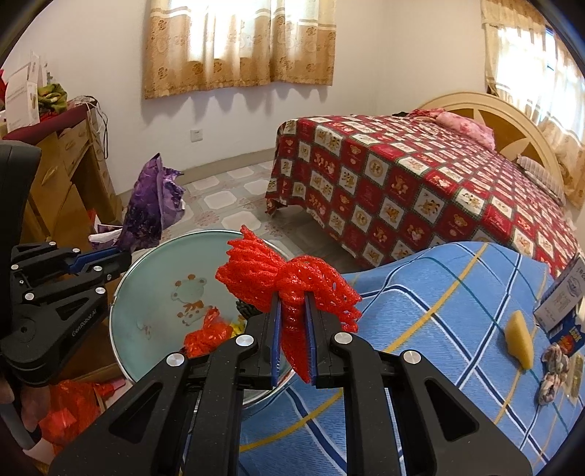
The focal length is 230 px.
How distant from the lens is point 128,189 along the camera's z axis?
127.4 cm

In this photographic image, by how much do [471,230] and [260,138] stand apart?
1.679 m

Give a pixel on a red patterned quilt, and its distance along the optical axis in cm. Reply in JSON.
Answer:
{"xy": [402, 182], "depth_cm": 56.9}

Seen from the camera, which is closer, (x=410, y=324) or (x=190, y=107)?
(x=410, y=324)

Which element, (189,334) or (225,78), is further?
(225,78)

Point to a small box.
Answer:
(562, 299)

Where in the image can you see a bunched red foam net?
[264, 275]

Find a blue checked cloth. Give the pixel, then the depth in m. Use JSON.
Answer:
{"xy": [438, 329], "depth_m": 0.172}

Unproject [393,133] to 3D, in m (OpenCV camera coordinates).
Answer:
(0.438, -0.449, 0.803)

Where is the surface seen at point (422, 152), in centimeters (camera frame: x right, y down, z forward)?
(46.5, -30.5, 64.4)

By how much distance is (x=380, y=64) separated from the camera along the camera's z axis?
5.996 feet

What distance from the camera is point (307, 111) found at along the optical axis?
1.807 m

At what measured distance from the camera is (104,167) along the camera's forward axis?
3.109ft

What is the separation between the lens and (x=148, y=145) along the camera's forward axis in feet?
3.931

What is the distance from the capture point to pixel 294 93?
1612 mm

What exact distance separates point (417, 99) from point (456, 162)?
1.898 metres

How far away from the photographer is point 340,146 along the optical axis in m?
0.704

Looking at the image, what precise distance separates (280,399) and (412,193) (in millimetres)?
590

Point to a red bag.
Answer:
(70, 405)

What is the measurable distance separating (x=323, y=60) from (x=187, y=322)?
205.7 cm

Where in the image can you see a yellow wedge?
[519, 340]

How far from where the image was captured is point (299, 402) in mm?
158

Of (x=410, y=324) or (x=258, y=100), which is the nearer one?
(x=410, y=324)
